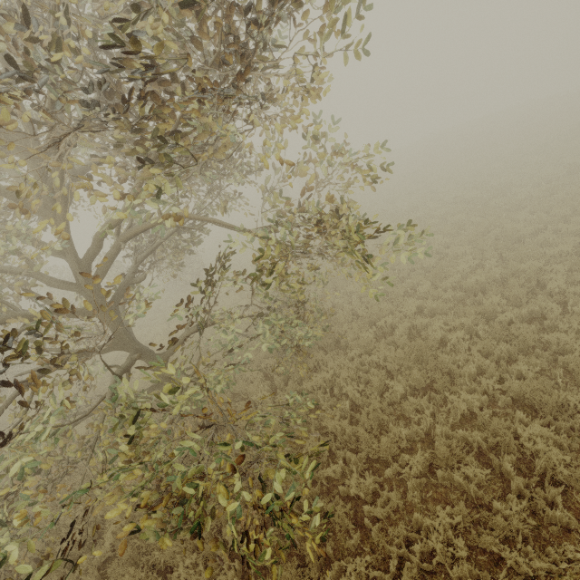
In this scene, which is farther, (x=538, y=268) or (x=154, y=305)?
(x=154, y=305)

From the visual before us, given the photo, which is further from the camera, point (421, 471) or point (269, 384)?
point (269, 384)

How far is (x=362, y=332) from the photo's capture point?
9164mm

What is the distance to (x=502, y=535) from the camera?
4273mm

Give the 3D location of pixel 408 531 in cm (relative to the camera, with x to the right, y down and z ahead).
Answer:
(198, 405, 486)

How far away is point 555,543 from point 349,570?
3025mm

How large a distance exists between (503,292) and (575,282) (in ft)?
5.67

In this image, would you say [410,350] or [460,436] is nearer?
[460,436]

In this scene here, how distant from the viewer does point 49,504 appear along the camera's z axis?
308 inches

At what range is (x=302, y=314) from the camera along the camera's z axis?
7.64 meters

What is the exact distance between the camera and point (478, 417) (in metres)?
5.97

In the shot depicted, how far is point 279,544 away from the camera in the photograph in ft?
10.9

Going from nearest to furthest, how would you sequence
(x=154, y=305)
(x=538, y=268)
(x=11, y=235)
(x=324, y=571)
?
(x=324, y=571) → (x=11, y=235) → (x=538, y=268) → (x=154, y=305)

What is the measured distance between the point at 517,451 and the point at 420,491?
1882 millimetres

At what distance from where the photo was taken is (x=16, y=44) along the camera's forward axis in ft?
9.73

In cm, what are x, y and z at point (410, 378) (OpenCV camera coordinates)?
(292, 215, 705)

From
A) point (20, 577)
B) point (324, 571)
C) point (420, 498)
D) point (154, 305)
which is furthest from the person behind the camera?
point (154, 305)

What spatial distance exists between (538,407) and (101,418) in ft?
26.1

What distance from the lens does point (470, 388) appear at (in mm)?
6578

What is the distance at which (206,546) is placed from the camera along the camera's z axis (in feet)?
17.8

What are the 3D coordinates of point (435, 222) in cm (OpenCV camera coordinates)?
(717, -333, 1430)
